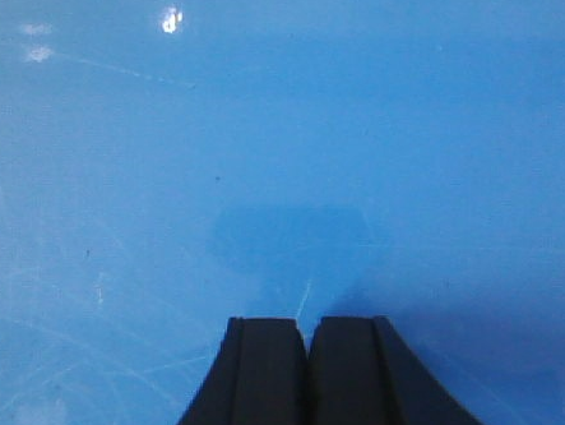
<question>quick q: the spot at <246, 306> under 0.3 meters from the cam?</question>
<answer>Yes.</answer>
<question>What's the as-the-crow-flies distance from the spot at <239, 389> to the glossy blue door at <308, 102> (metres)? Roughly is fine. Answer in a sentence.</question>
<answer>The distance is about 0.08 meters.</answer>
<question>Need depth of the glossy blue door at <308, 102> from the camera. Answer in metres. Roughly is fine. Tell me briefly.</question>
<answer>Roughly 0.15 meters.</answer>
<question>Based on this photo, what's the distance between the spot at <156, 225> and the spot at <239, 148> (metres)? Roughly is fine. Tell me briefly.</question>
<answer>Around 0.03 meters.</answer>
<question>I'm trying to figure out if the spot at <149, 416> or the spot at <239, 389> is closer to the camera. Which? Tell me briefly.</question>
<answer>the spot at <239, 389></answer>
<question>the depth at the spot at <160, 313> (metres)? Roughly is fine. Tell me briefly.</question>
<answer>Somewhere near 0.14 meters.</answer>
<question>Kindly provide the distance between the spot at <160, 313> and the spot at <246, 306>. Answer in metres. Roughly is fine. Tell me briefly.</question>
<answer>Estimated: 0.02 meters.</answer>
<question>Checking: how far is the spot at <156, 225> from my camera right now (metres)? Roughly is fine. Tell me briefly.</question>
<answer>Somewhere near 0.15 meters.</answer>
